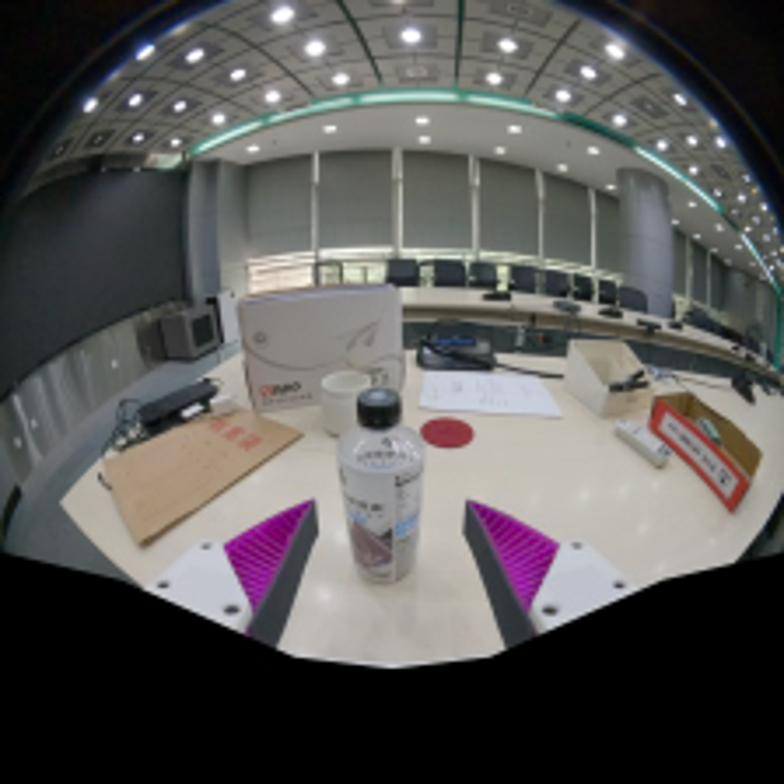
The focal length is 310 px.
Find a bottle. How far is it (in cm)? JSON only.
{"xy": [379, 460], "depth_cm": 20.2}
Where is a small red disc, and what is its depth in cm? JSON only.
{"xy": [446, 435], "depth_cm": 50.0}
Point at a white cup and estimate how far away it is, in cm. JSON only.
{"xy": [344, 411], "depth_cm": 47.6}
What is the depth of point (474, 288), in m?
4.729
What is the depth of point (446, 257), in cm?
481.8
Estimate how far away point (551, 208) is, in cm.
442.1
